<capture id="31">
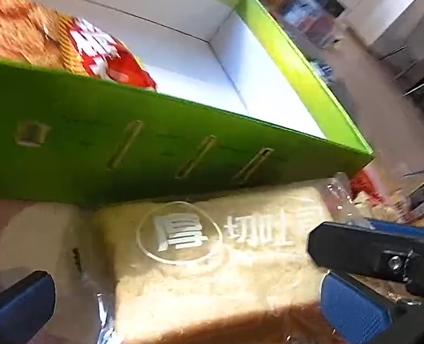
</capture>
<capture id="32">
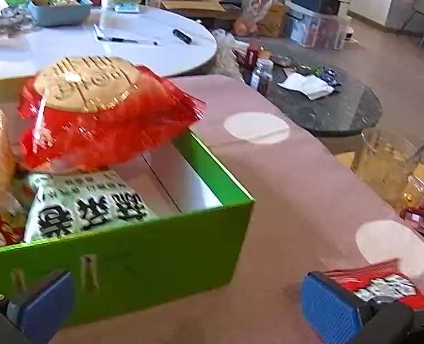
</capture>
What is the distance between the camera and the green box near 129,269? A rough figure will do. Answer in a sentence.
The z-distance from the camera to the green box near 129,269 is 20 cm.

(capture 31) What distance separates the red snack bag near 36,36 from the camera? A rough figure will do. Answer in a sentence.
The camera sees the red snack bag near 36,36 at a depth of 16 cm.

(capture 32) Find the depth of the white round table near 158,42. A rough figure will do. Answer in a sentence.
The camera sees the white round table near 158,42 at a depth of 93 cm.

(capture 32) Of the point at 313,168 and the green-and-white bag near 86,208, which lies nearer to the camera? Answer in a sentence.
Looking at the point at 313,168 and the green-and-white bag near 86,208, what sits nearer the lens is the green-and-white bag near 86,208.

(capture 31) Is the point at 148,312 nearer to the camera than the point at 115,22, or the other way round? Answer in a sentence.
Of the point at 115,22 and the point at 148,312, nearest the camera position is the point at 148,312.

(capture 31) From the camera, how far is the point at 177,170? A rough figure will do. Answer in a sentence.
From where the picture was taken, the point at 177,170 is about 17 cm away.

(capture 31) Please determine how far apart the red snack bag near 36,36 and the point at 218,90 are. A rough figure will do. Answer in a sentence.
The estimated distance from the point at 218,90 to the red snack bag near 36,36 is 18 cm.

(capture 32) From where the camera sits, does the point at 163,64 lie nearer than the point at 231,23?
yes

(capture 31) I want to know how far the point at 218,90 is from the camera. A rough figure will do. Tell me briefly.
The depth of the point at 218,90 is 32 cm.

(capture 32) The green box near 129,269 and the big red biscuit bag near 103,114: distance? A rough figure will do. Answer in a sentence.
distance from the green box near 129,269 to the big red biscuit bag near 103,114 is roughly 10 cm

